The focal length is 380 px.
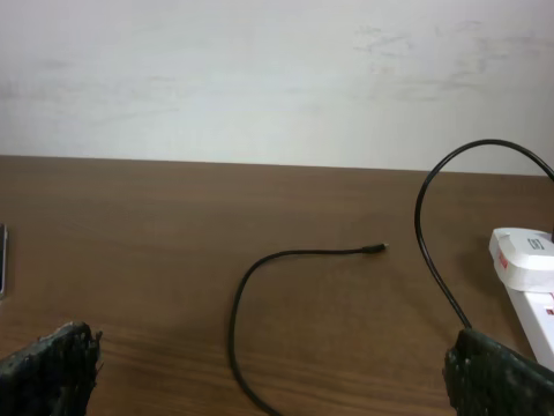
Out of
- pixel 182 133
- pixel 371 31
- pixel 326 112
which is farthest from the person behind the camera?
pixel 182 133

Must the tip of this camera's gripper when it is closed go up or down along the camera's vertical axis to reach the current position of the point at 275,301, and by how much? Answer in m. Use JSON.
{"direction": "down", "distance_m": 0.053}

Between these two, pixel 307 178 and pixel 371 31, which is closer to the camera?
pixel 371 31

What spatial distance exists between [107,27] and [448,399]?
0.656 meters

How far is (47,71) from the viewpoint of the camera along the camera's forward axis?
644 mm

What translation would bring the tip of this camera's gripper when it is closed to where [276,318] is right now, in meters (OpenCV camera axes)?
(0.000, 0.064, 0.239)

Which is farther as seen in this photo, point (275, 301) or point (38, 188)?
point (38, 188)

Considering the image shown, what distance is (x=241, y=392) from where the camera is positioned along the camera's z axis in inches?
10.76

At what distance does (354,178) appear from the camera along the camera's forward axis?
58.0cm

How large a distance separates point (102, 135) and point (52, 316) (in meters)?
0.421

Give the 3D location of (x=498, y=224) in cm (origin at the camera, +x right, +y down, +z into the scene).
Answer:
(26.5, 2.0, 44.8)

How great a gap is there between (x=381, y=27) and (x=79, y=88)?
50.9 cm

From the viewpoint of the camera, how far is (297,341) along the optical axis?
12.25 inches

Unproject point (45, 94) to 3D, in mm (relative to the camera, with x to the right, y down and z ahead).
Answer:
(-417, -205, 667)

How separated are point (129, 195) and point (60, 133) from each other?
0.846 feet

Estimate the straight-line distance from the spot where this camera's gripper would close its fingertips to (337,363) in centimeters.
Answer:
21.9

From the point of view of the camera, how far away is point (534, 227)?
439mm

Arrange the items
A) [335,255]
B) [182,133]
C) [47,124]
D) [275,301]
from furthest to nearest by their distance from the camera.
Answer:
[47,124] → [182,133] → [335,255] → [275,301]

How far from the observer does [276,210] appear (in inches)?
19.88

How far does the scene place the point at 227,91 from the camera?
23.43 inches

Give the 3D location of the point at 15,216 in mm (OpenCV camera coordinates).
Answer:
(-370, 12, 525)

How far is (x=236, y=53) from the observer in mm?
564

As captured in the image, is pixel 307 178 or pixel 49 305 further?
pixel 307 178

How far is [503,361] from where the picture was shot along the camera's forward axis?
75 millimetres

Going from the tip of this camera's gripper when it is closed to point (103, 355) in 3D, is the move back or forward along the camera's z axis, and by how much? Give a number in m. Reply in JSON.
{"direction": "forward", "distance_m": 0.213}

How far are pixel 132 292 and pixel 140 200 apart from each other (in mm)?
208

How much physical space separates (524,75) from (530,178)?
0.490 feet
